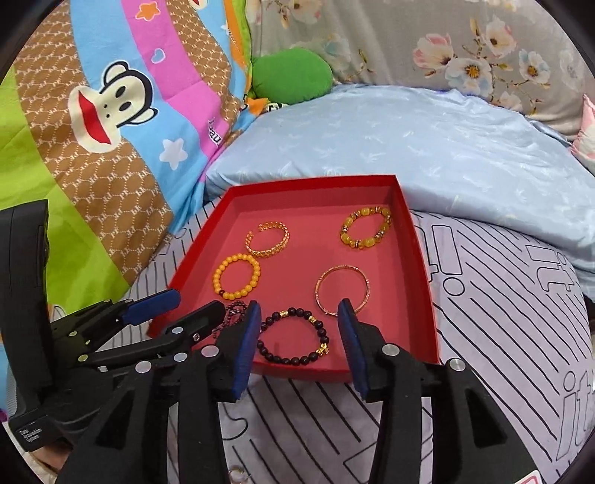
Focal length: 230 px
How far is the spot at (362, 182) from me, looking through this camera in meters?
0.287 m.
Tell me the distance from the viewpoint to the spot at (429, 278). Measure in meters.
0.211 m.
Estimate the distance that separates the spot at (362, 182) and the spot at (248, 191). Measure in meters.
0.161 m.
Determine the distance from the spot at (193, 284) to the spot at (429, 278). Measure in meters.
0.260 m.
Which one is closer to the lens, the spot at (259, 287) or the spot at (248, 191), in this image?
The spot at (259, 287).
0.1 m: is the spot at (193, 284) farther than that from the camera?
Yes.
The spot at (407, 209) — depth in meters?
0.219 m.
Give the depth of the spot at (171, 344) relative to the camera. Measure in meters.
0.098 m.
